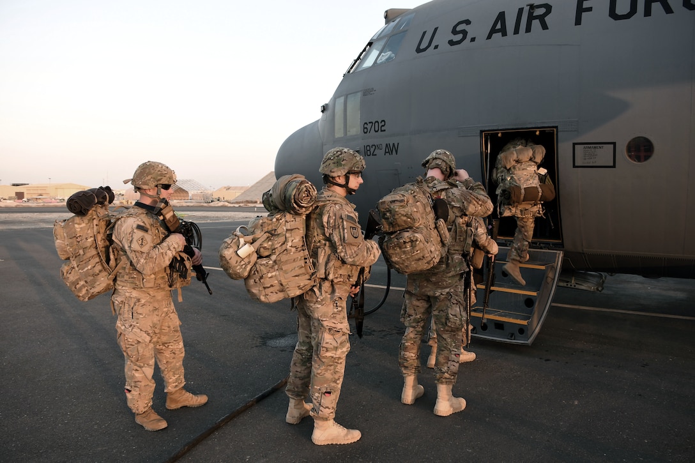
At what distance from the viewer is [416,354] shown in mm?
4566

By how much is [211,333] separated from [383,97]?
4.50 m

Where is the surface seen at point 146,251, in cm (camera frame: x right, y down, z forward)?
(-167, 16, 393)

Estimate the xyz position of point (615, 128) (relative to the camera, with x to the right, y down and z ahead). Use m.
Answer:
(3.23, -1.24, 5.69)

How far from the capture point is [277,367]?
18.1 feet

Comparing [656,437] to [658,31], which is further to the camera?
[658,31]

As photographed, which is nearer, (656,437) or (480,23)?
(656,437)

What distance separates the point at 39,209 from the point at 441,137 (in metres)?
54.5

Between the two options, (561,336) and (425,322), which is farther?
(561,336)

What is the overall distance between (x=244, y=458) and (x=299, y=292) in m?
1.33

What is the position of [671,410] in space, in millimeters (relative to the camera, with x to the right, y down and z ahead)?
(2993, 1657, 4363)

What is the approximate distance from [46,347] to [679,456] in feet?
23.3

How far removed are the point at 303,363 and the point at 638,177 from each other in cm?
458

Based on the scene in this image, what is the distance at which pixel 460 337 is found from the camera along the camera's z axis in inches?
177

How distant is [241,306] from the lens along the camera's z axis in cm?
850

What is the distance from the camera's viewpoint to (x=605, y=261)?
6.36 m

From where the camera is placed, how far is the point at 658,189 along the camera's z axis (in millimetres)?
5629

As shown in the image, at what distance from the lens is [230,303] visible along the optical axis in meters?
8.80

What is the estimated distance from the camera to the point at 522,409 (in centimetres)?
443

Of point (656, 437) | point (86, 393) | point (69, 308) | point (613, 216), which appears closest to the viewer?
point (656, 437)

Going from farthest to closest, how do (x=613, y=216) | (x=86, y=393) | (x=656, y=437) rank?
(x=613, y=216)
(x=86, y=393)
(x=656, y=437)

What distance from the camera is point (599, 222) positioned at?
6.09m

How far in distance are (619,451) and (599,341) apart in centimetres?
289
